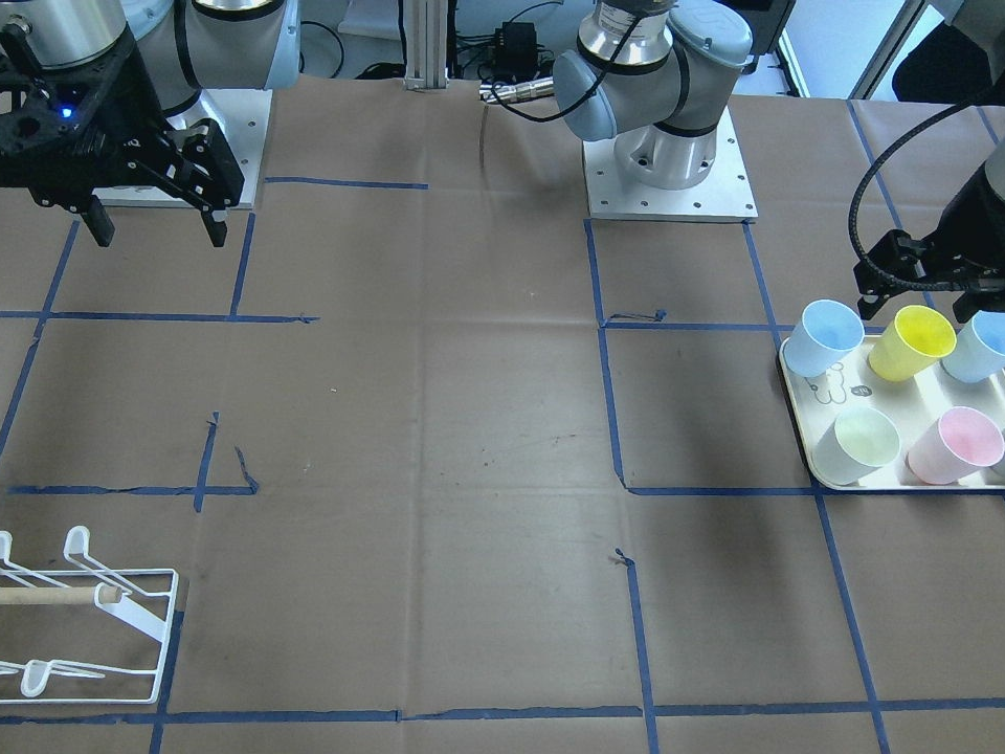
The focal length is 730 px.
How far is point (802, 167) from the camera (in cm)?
115.5
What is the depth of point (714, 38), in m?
0.915
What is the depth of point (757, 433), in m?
0.914
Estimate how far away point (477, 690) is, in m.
0.747
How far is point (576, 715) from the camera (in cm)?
74.2
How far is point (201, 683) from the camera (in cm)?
73.9
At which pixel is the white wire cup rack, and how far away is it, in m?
(104, 655), 0.748 m
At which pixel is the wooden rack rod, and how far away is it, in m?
(93, 594), 0.605 m
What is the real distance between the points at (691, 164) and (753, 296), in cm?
21.9
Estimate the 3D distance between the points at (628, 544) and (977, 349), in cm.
50.7
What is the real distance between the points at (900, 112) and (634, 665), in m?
1.043
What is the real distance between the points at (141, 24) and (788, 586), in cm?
101.0
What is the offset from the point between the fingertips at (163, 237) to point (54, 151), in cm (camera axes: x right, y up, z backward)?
1.3, 1.4, 17.5
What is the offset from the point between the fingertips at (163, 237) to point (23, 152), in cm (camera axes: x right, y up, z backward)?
-0.4, 1.3, 17.6
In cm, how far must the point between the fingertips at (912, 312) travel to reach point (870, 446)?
22.7
